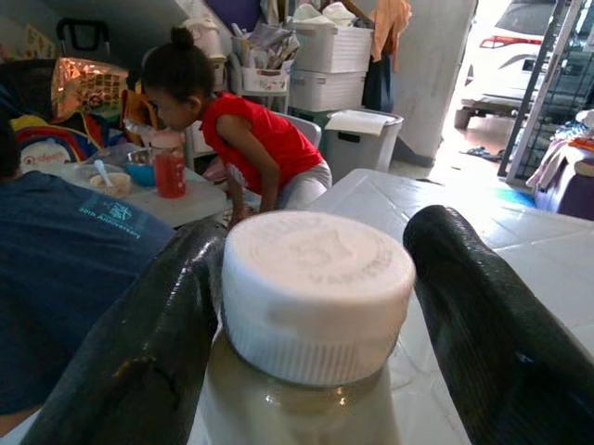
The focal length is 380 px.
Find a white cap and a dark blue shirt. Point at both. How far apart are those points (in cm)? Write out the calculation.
White cap: at (318, 283), depth ~ 6.3 cm
Dark blue shirt: at (75, 245), depth ~ 50.7 cm
Difference in the image plane ~ 30.4 cm
Depth difference = 50.7 - 6.3 = 44.4 cm
Distance = sqrt(difference in the image plane**2 + depth difference**2) = sqrt(30.4**2 + 44.4**2) = 53.8 cm
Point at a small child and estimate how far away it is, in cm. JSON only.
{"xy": [269, 159], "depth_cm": 97.4}
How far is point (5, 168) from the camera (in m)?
0.515
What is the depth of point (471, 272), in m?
0.071
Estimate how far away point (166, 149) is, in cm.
97.2
